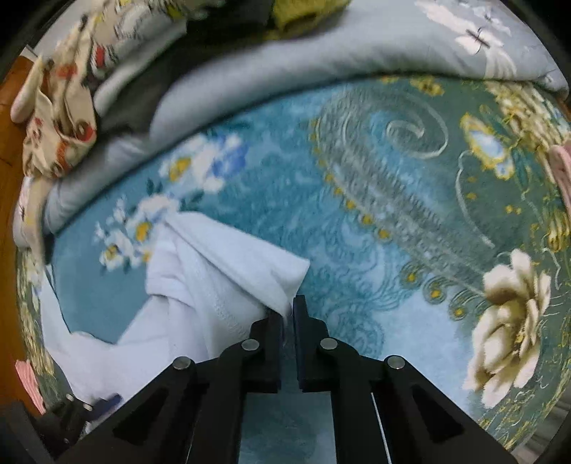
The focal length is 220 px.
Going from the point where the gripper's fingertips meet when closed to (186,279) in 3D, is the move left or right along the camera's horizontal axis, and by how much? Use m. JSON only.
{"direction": "left", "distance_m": 0.068}

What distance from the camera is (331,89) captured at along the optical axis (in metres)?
0.180

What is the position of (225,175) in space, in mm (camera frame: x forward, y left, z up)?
(182, 53, 59)

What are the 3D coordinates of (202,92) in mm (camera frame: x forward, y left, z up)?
(169, 82, 149)

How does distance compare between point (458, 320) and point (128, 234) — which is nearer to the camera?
point (458, 320)

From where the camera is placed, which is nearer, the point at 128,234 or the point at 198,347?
the point at 198,347

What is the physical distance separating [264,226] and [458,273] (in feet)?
0.537

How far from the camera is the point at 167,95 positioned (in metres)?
0.167

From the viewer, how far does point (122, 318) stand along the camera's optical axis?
179 millimetres

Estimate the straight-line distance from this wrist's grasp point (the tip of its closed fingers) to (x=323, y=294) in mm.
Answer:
34

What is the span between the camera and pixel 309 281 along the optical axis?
0.155m

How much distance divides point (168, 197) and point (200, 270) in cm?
9.9

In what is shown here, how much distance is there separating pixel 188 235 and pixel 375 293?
0.460ft

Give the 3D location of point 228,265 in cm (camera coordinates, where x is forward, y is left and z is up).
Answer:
(13.6, 3.6, -1.5)

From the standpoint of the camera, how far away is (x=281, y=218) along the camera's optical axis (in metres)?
0.166

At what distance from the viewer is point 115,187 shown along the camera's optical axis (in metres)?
0.210

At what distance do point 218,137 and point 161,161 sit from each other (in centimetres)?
7.3

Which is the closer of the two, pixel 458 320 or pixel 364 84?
pixel 458 320

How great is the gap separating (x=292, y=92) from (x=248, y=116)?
52 mm

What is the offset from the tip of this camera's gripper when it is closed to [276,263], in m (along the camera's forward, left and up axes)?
(0.014, 0.007, 0.022)

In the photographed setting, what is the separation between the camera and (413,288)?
14.0 cm

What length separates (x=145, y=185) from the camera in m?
0.199

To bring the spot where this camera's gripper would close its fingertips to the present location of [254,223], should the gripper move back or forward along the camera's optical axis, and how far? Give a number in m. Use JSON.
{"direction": "forward", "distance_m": 0.040}

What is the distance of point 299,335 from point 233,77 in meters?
0.222

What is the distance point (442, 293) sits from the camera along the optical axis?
134 millimetres
